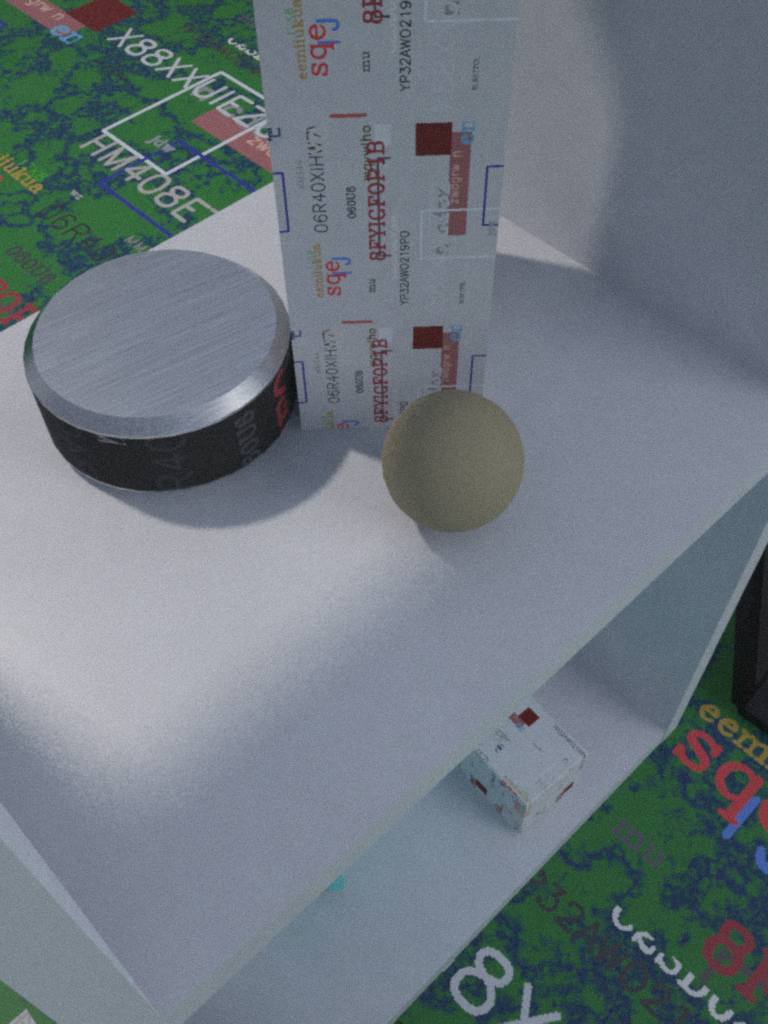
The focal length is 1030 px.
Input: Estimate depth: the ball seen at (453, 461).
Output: 0.288 m.
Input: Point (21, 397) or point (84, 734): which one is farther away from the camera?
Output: Point (21, 397).
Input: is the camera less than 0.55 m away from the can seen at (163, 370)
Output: Yes.
